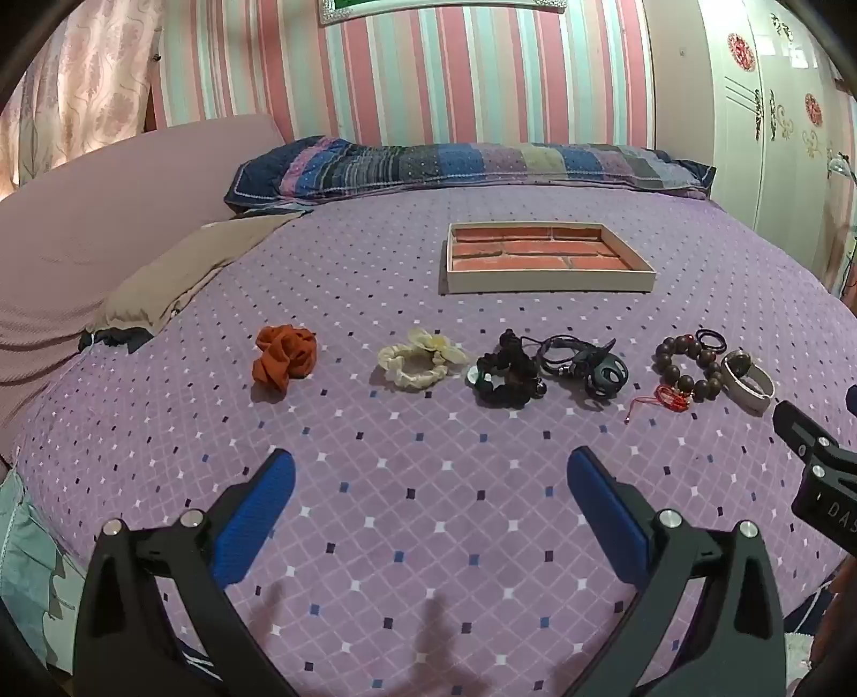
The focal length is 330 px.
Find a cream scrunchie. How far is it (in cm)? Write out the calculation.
Pixel: (435, 347)
Edges: (387, 379), (448, 340)
Apparent span = sqrt((448 - 387)**2 + (379 - 340)**2) = 72 px
Real span ~ 7.3 cm
Distance from the camera = focal length * real span / apparent span = 330 * 7.3 / 72 = 33.5 cm
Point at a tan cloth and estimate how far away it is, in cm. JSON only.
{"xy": [162, 289], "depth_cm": 59.6}
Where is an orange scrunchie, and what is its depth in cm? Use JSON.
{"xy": [287, 347], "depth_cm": 31.6}
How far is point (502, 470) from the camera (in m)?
0.24
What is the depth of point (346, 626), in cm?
16.1
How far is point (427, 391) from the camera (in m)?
0.32
